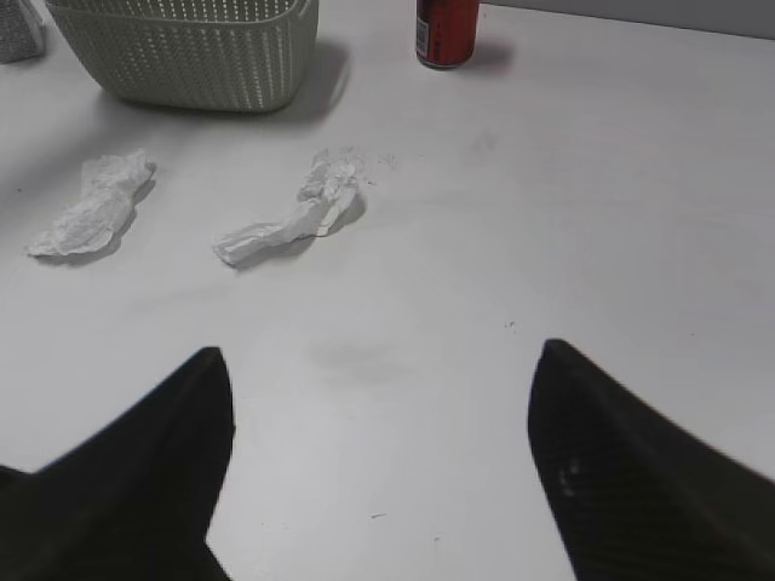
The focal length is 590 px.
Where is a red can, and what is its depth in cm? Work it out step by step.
Position in the image: (447, 29)
Edges: (415, 35), (475, 35)
Size in pixels = 475 - 415 = 60 px
True size: about 5.4 cm
Depth = focal length * true size / size in pixels = 590 * 5.4 / 60 = 53.1 cm
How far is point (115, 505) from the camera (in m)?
0.071
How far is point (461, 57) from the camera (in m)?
0.561
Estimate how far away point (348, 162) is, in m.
0.479
